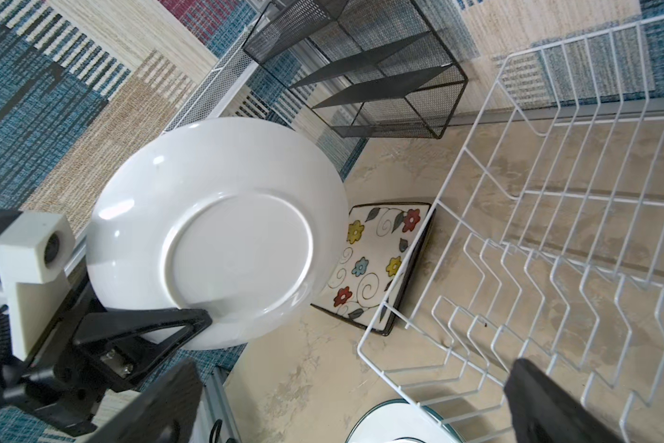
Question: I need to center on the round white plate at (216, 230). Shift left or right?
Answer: Left.

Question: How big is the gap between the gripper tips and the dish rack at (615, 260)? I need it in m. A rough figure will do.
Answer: About 0.38 metres.

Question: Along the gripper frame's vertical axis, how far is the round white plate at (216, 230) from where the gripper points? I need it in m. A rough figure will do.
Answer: Down by 0.04 metres.

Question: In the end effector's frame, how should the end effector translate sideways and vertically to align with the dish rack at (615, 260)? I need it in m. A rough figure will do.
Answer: Right by 0.29 metres / down by 0.13 metres.

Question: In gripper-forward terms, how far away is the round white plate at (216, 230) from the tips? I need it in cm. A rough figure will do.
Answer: About 14 centimetres.

